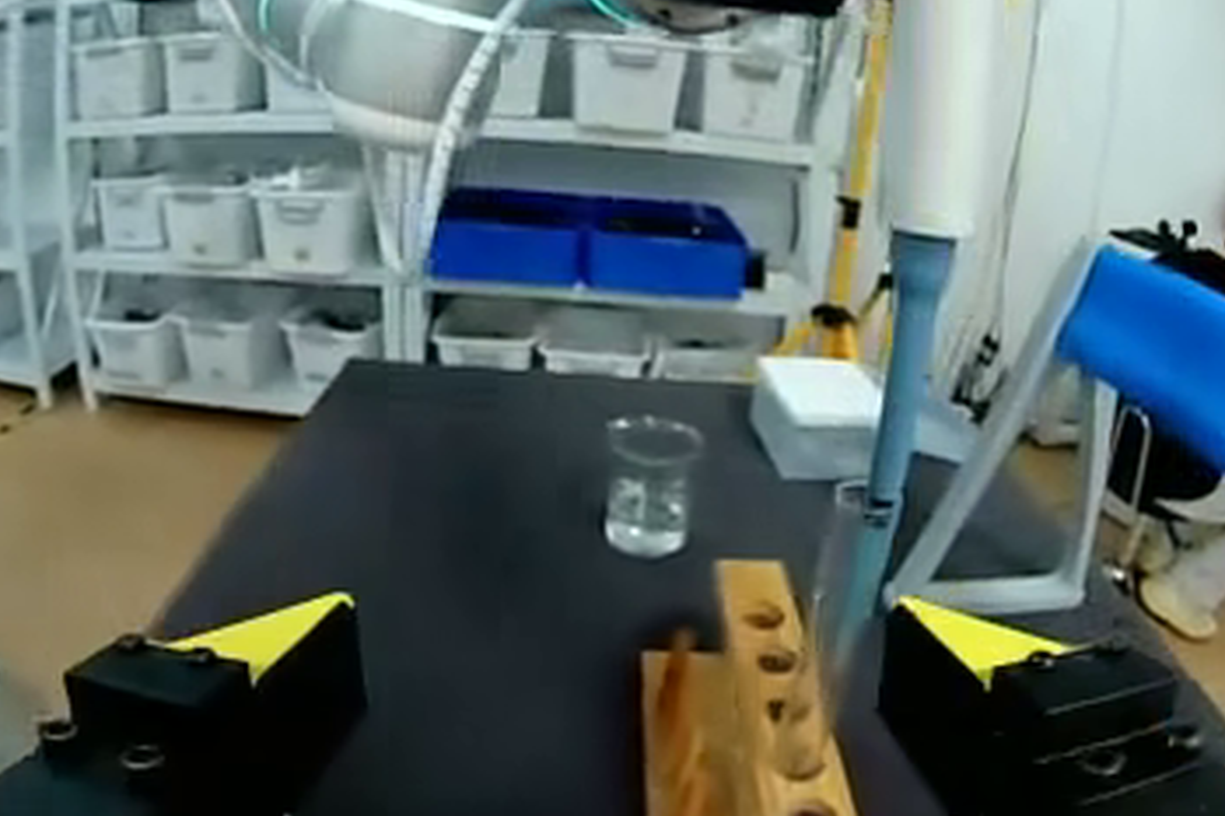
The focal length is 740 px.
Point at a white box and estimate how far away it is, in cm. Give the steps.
Pixel: (624, 75)
Opposite edges: (575, 85), (680, 85)
Size in the image = 680 − 575 = 105 px
Actual size ≈ 25.5 cm
Depth = focal length × actual size ÷ size in the image = 740 × 25.5 ÷ 105 = 179.7 cm
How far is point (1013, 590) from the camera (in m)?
0.463
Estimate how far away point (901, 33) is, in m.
0.158
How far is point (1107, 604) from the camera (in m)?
0.456
